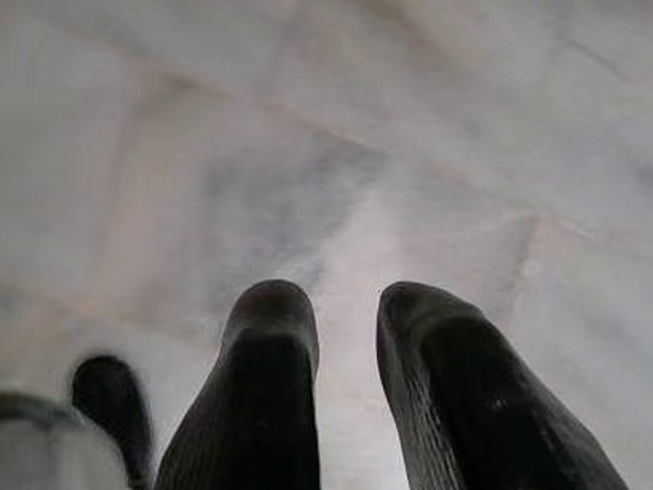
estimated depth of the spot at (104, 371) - 0.602 meters
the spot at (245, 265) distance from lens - 0.646 meters
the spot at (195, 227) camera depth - 0.639 meters
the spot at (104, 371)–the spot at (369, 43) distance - 0.424 meters
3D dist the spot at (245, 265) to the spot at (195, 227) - 0.063 meters
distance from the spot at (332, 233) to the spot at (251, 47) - 0.204 meters
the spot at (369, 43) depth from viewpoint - 0.675 meters
